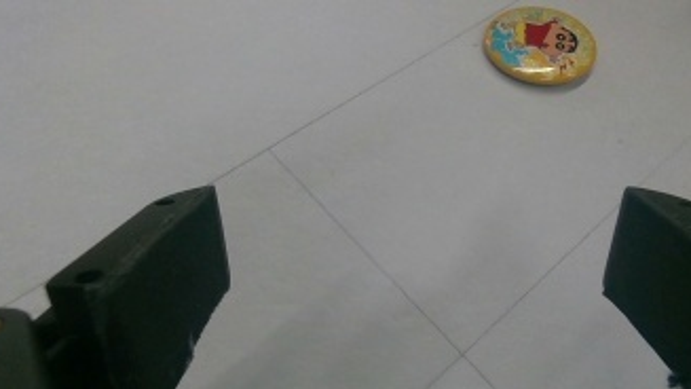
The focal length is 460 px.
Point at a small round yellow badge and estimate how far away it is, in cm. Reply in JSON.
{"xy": [539, 47], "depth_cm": 17.6}
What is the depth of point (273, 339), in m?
0.126
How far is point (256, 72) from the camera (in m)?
0.171
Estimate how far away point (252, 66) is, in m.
0.173
